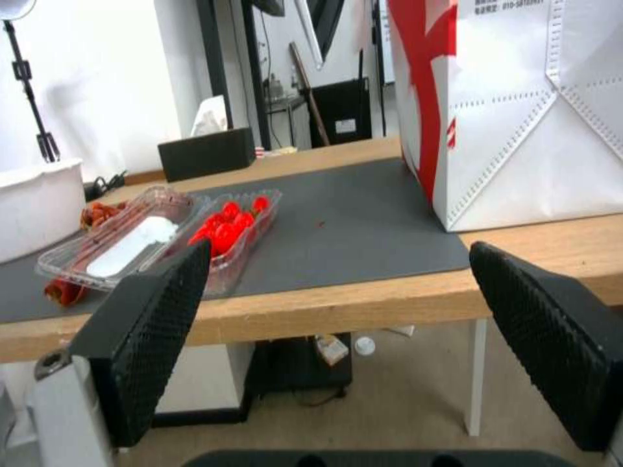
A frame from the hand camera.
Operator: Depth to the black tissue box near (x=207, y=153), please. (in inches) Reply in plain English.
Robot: The black tissue box near (x=207, y=153) is at a depth of 32.0 inches.
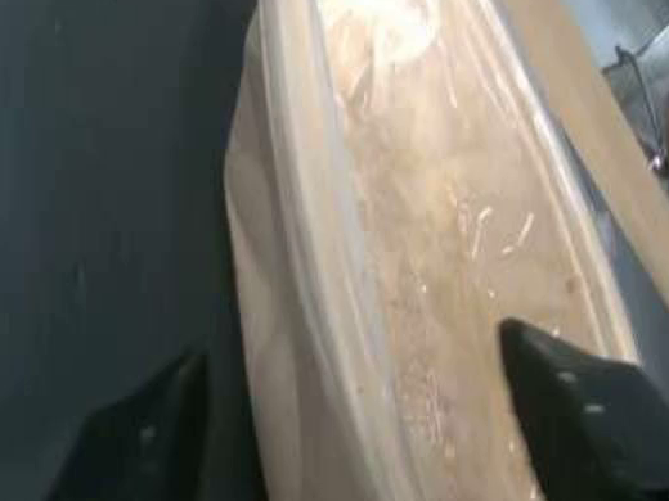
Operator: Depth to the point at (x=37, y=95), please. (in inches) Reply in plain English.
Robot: The point at (x=37, y=95) is at a depth of 5.9 inches.
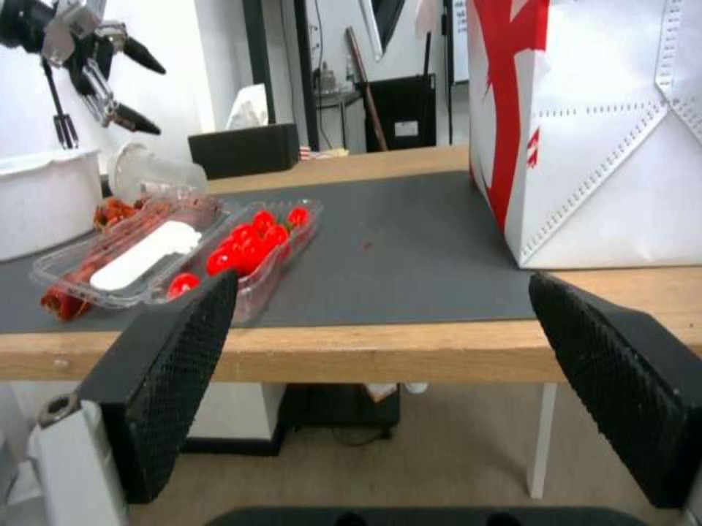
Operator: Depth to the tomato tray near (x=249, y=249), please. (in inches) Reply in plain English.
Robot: The tomato tray near (x=249, y=249) is at a depth of 13.5 inches.
